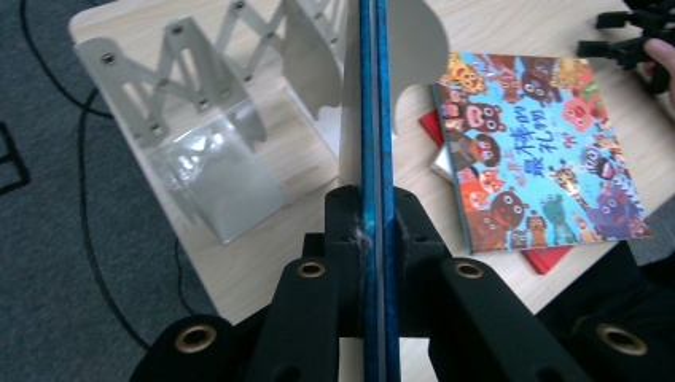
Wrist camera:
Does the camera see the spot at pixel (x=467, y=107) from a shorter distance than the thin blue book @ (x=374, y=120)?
No
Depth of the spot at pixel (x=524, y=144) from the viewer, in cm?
Approx. 43.9 centimeters
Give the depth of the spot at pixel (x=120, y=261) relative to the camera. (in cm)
Approx. 93.1 centimeters
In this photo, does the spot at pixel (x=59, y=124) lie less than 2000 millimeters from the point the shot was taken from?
Yes
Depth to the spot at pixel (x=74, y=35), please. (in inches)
Approx. 16.1 inches
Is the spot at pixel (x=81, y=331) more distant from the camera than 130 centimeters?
No
